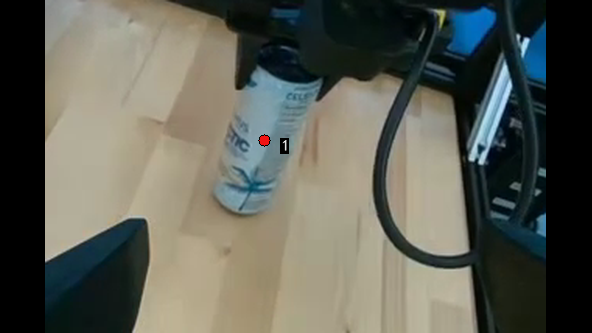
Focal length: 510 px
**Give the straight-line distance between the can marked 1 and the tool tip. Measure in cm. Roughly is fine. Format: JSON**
{"value_cm": 28}

